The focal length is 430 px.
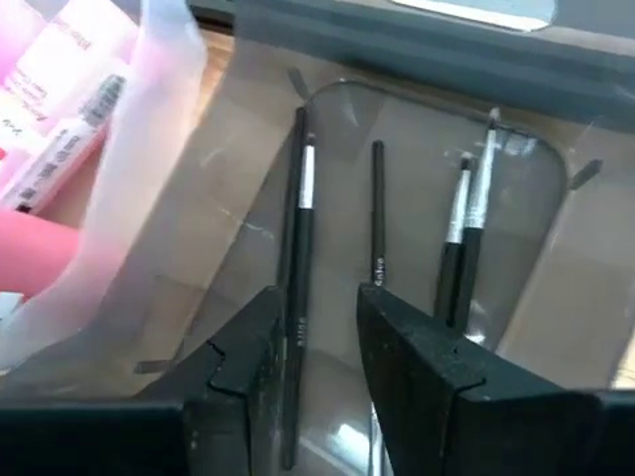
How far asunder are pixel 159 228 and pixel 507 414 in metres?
0.193

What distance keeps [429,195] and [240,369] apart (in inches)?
5.59

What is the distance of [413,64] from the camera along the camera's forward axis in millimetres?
188

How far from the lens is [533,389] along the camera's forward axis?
0.060m

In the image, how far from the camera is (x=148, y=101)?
18.5 cm

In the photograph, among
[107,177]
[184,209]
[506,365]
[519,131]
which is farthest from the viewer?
[184,209]

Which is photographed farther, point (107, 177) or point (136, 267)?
point (136, 267)

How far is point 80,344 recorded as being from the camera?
0.581 feet

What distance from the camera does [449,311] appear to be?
0.175 metres

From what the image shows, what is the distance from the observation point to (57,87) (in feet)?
0.613

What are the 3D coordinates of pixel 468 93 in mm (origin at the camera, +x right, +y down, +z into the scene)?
(65, -63, 191)

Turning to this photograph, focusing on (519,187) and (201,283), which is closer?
(519,187)

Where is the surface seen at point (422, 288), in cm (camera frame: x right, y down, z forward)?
(4.2, 2.1, 18.0)

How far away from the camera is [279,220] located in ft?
0.658

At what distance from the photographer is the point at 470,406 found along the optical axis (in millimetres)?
56

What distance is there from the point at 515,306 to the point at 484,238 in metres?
0.028

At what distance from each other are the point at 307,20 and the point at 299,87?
0.030 metres
